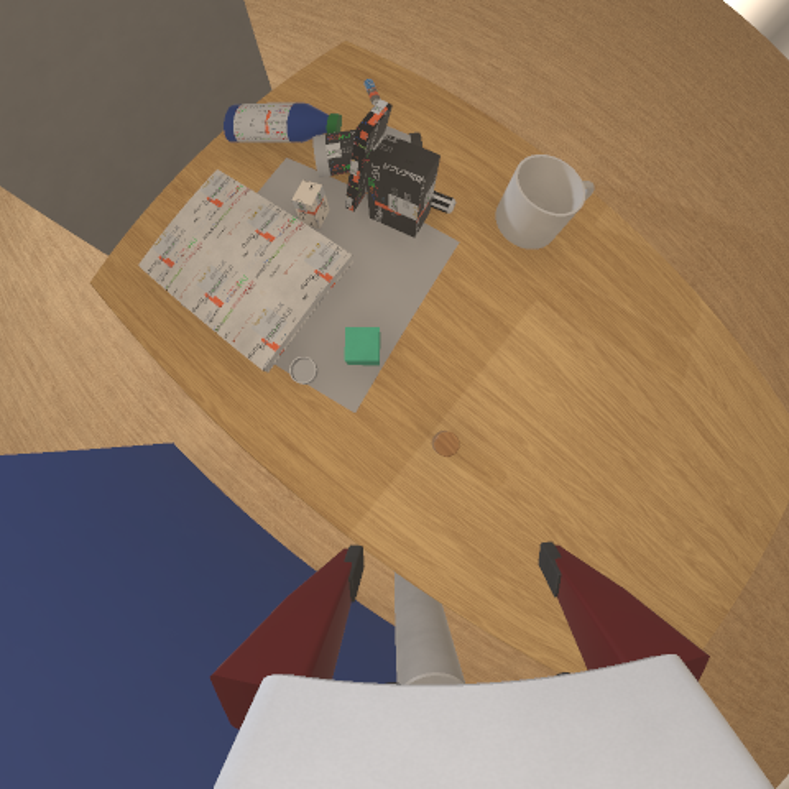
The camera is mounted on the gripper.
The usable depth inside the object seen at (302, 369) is 1 cm.
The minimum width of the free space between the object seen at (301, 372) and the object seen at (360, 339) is 3 cm.
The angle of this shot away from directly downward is 4°.
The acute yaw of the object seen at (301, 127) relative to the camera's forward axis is 84°.
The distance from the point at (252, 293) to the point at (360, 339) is 14 cm.
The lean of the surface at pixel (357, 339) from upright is 90°.
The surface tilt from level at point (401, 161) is 0°.
